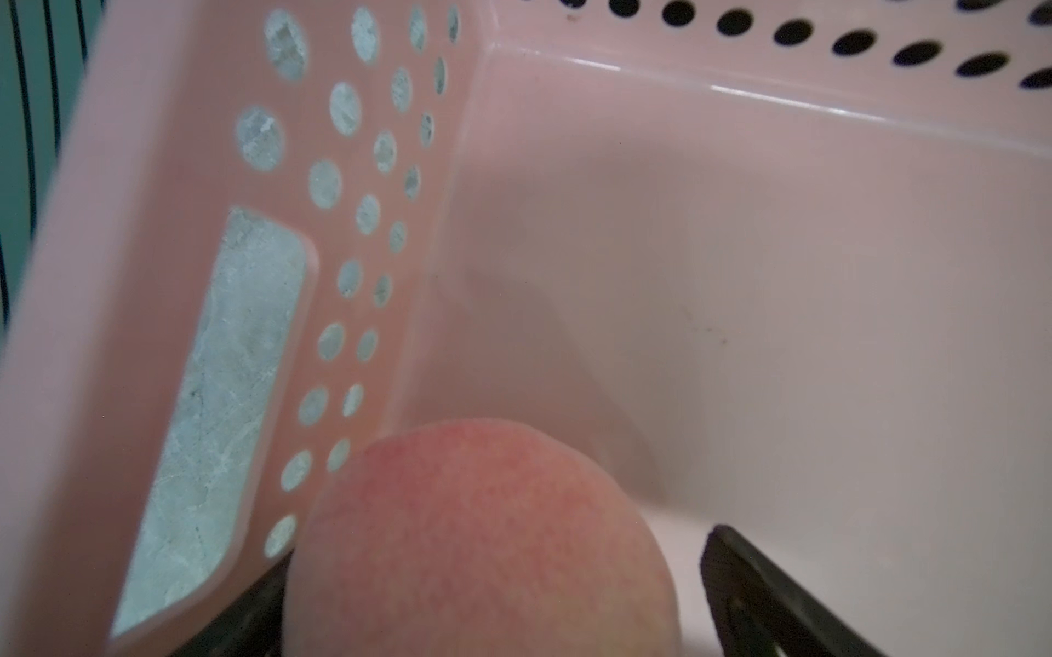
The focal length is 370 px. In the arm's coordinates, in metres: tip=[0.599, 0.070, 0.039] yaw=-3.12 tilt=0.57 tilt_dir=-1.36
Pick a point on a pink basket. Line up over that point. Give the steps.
Pink basket: pixel (692, 229)
Going straight down, the gripper lands at: (526, 515)
Offset right in the image ≈ 0.052 m
Offset up in the image ≈ 0.082 m
Image right, in the arm's axes = (cos(yaw), sin(yaw)) = (cos(-3.12), sin(-3.12)) = (-1.000, -0.022)
Image up, in the arm's axes = (-sin(yaw), cos(yaw)) = (0.022, -1.000)
Move = offset right × image right + offset up × image up = 0.052 × (-1.000, -0.022) + 0.082 × (0.022, -1.000) = (-0.050, -0.083) m
New position = tip + move = (0.599, 0.070) + (-0.050, -0.083) = (0.549, -0.013) m
Distance to move = √((-0.050)² + (-0.083)²) = 0.097 m
Lined up already (within 0.02 m)? 0.097 ≥ 0.02, so no
